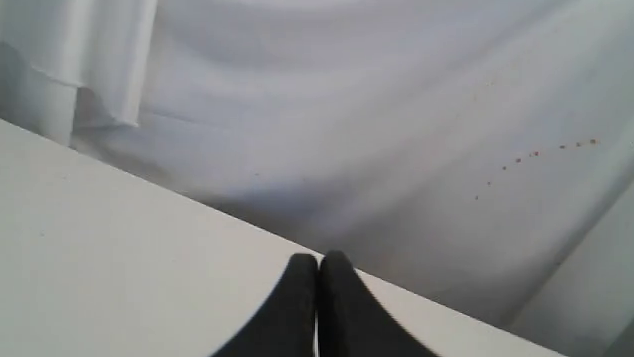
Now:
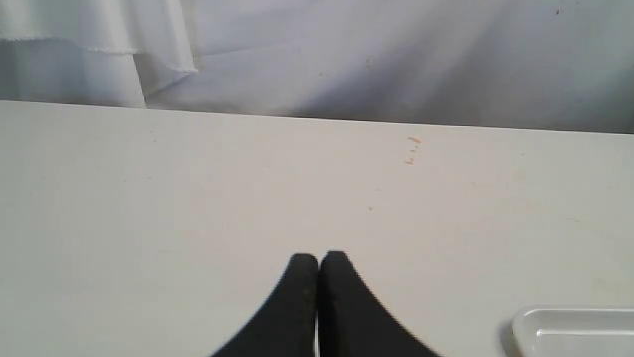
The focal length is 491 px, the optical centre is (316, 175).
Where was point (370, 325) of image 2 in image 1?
on the gripper
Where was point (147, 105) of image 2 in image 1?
[70, 142]
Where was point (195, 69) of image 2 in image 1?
[136, 123]
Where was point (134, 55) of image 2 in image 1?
[78, 89]
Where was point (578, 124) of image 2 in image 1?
[466, 300]
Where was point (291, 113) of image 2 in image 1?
[214, 200]
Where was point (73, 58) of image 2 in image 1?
[12, 68]
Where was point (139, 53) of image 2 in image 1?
[84, 88]
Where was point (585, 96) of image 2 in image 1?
[478, 278]
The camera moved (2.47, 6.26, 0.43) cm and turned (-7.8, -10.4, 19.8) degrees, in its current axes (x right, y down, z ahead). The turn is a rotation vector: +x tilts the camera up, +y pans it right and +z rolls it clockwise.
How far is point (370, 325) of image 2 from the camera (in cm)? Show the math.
Same point in image 1: it moves with the camera, so can't triangulate
Depth by eye: about 8.6 cm
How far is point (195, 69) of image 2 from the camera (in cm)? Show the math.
Same point in image 1: (136, 123)
Lens distortion: small
Corrected for the turn = (136, 123) rotated by (7.8, 10.4, -19.8) degrees = (211, 107)
Disparity in y = 107 - 69 = 38 px
Pixels from centre = 107 - 175 = -68 px
Depth = (focal length * move down - pixels from centre * move ahead) / disparity = (491 * 6.26 - (-68) * 0.43) / 38 = (3073.66 - (-29.24)) / 38 = 3102.9 / 38 = 81.7 cm
